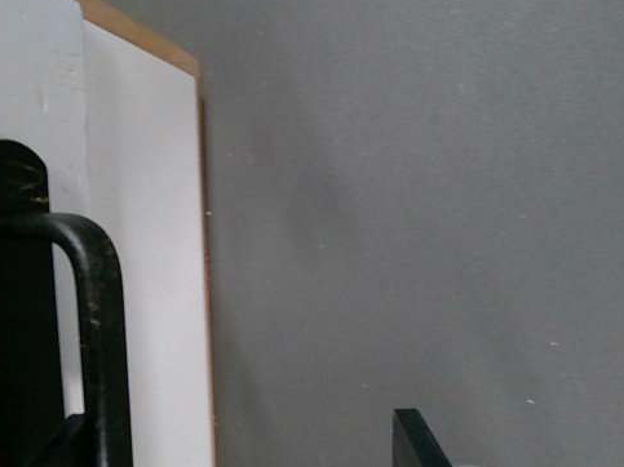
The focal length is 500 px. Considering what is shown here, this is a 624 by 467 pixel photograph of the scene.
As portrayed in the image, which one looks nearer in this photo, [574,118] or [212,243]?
[574,118]

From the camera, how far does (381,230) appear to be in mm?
269

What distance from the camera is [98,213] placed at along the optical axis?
194 mm

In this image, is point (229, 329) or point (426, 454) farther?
point (229, 329)

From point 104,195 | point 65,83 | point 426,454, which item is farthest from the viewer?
point 104,195

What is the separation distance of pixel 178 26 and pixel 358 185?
0.461 ft

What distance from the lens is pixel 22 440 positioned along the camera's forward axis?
0.146 meters

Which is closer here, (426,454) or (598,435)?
(426,454)

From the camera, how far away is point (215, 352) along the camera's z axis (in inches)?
11.70

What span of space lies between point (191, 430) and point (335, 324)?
0.099 meters

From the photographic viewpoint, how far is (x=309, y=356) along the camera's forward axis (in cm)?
28.3

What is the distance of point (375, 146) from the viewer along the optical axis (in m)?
0.268

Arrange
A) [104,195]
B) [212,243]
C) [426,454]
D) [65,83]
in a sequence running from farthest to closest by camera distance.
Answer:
[212,243] → [104,195] → [65,83] → [426,454]

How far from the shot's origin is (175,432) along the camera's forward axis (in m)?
0.251

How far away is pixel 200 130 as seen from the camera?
289mm

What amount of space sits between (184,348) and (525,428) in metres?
0.181

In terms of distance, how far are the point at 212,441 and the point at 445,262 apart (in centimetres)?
17.4

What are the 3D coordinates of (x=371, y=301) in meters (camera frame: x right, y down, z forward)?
(0.032, 0.037, 0.273)

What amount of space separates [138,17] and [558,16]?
0.741 ft

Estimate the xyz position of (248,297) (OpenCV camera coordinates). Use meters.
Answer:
(-0.037, 0.037, 0.290)

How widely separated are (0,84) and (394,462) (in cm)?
16.9

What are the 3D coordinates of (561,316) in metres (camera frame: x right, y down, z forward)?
(0.122, 0.041, 0.250)

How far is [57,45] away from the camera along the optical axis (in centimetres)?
17.5
